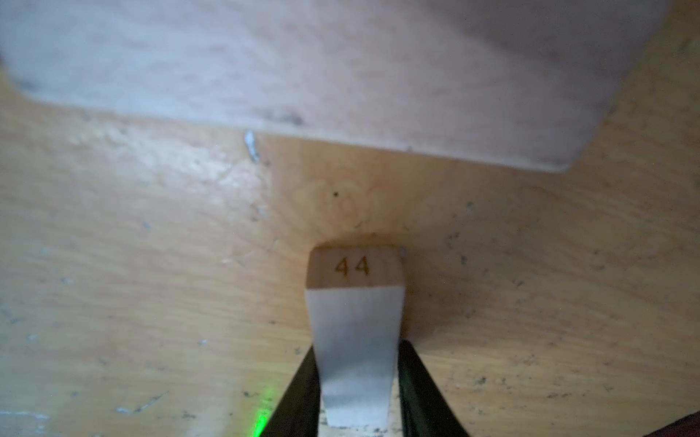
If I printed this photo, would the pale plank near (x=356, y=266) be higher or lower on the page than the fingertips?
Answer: The pale plank near (x=356, y=266) is higher in the photo.
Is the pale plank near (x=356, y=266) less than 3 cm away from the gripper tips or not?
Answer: No
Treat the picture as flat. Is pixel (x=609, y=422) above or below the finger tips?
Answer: In the picture, pixel (x=609, y=422) is below the finger tips.
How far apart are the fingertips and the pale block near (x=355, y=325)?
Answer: 3.8 cm from the fingertips.
